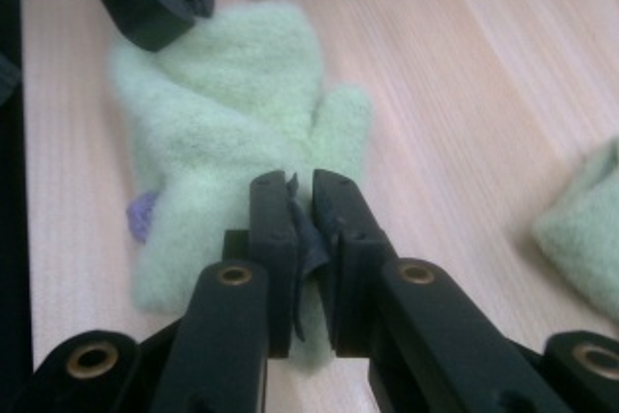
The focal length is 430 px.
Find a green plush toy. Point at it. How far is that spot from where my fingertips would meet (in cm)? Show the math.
Where the fingertips would meet: at (292, 210), depth ≈ 11.2 cm
Green plush toy: at (234, 115), depth ≈ 11.9 cm
Forward = object depth - fingertip depth = 11.9 - 11.2 = 0.7 cm
Right of the fingertips ≈ -1.5 cm
Down from the fingertips ≈ -2.6 cm
Distance = sqrt(forward^2 + right^2 + down^2) = sqrt(0.7^2 + (-1.5)^2 + (-2.6)^2) = 3.1 cm
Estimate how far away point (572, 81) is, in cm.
17.1
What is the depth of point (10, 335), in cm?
21.4
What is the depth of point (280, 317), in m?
0.078
